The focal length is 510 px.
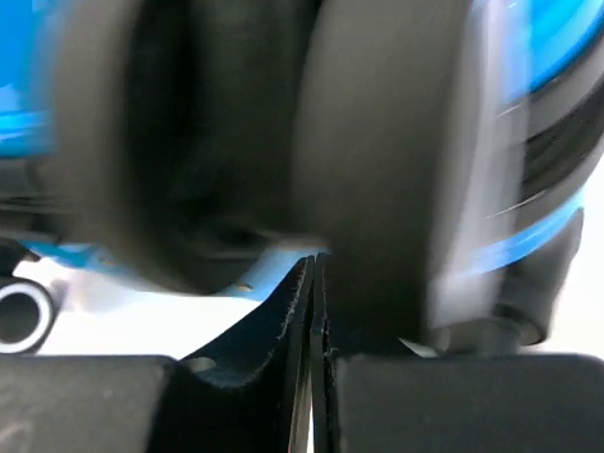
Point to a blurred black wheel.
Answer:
[397,186]

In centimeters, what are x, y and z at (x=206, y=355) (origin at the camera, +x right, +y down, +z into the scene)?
(-1.5, 2.0, 8.2)

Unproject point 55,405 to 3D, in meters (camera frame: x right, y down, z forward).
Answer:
(-0.016, 0.011, 0.034)

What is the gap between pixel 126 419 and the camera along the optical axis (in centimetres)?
3.3

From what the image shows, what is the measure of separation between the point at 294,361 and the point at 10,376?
0.052 m

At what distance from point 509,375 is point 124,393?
0.025 metres

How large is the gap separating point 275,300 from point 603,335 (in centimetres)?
15.9

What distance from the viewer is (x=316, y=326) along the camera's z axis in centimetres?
9.5

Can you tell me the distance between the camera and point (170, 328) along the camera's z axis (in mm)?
311

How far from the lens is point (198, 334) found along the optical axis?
0.978 ft

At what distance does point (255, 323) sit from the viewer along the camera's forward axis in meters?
0.097

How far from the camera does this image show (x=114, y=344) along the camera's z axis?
32.6cm

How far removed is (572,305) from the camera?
0.212 metres

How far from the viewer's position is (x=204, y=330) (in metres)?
0.298

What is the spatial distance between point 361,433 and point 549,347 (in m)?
0.206
